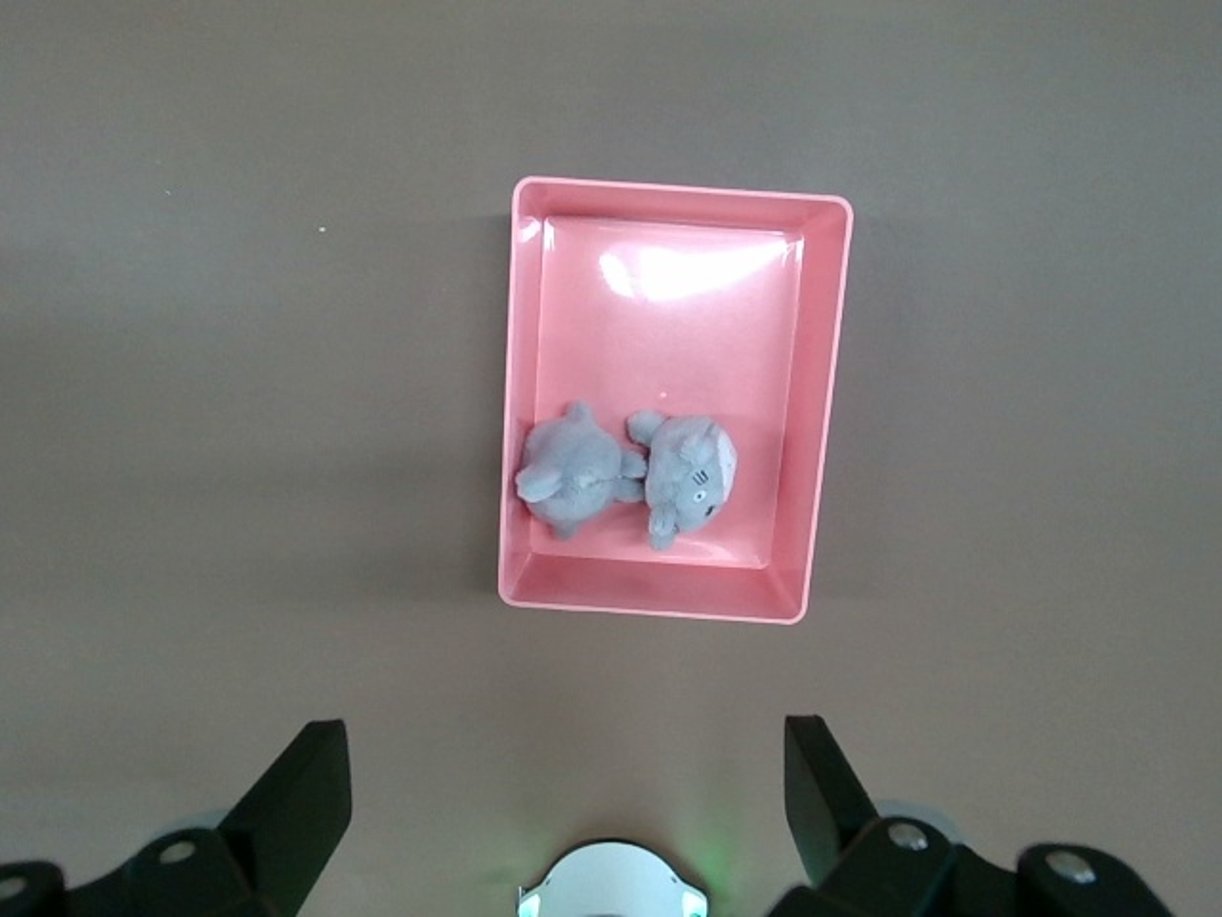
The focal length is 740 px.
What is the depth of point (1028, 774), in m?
0.708
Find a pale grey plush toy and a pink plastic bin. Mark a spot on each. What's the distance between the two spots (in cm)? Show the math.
Pale grey plush toy: at (575, 472), depth: about 58.7 cm
Pink plastic bin: at (676, 300), depth: about 62.8 cm
Gap in the image plane: about 16.8 cm
Depth gap = 62.8 - 58.7 = 4.1 cm
Total distance = sqrt(gap in the image plane^2 + depth gap^2) = sqrt(16.8^2 + 4.1^2) = 17.3 cm
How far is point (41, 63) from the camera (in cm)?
60.2
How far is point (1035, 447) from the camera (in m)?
0.645
